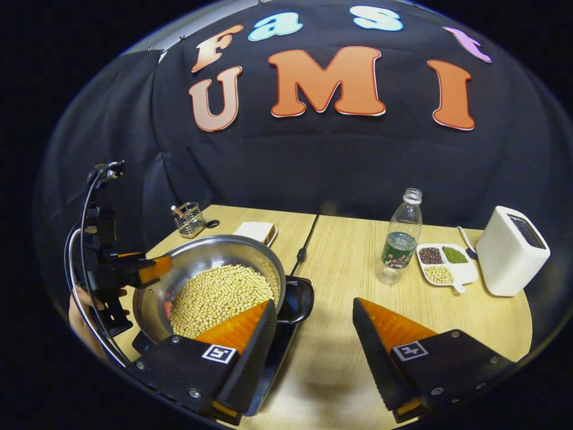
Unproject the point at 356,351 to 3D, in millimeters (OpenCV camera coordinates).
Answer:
(101, 248, 215)

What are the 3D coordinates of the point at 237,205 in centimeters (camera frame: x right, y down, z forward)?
(-21.6, -4.9, 81.4)

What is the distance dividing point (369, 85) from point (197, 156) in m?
0.703

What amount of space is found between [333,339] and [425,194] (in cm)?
57.1

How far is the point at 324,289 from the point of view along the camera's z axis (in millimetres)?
358

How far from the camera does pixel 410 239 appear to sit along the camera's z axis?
0.872 ft

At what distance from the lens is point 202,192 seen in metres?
0.826

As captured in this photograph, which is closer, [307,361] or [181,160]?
[307,361]

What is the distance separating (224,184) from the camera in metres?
0.767

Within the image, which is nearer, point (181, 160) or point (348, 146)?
point (348, 146)

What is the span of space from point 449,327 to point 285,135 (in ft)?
2.367

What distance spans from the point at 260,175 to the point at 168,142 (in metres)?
0.457

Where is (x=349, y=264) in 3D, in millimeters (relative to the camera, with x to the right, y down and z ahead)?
(145, 131, 415)

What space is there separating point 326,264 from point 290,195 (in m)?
0.358

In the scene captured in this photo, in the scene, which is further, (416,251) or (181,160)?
(181,160)

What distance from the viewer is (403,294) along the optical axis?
0.301 m

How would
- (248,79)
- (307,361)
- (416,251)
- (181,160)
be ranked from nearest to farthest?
1. (307,361)
2. (416,251)
3. (248,79)
4. (181,160)

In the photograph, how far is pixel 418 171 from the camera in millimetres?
487

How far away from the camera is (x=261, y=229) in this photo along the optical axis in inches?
19.97

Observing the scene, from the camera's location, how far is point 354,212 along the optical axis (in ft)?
2.146

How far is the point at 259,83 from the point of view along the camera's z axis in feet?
1.604

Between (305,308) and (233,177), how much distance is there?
654 millimetres

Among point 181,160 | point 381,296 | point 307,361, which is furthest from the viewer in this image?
point 181,160
